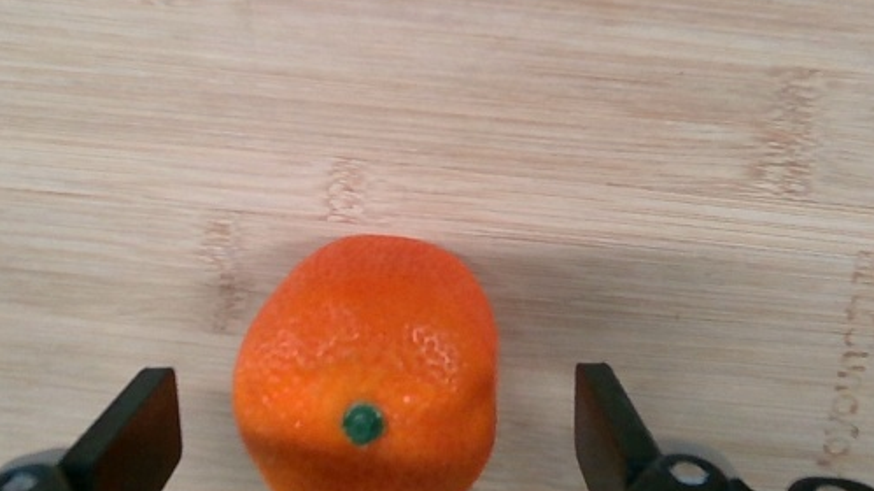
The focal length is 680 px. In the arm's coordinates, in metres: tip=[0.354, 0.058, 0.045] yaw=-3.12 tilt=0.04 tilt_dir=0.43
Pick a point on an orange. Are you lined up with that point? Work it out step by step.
Orange: pixel (365, 372)
Spot straight below the gripper: (379, 410)
Error right in the image ≈ -0.001 m
Error up in the image ≈ 0.018 m
Image right, in the arm's axes = (cos(yaw), sin(yaw)) = (cos(-3.12), sin(-3.12)) = (-1.000, -0.022)
Image up, in the arm's axes = (-sin(yaw), cos(yaw)) = (0.022, -1.000)
Move = error right × image right + error up × image up = -0.001 × (-1.000, -0.022) + 0.018 × (0.022, -1.000) = (0.001, -0.018) m
New position = tip + move = (0.354, 0.058) + (0.001, -0.018) = (0.355, 0.040) m
Distance to move = √(0.001² + (-0.018)²) = 0.018 m
Lined up (within 0.02 m)? 0.018 < 0.02, so yes
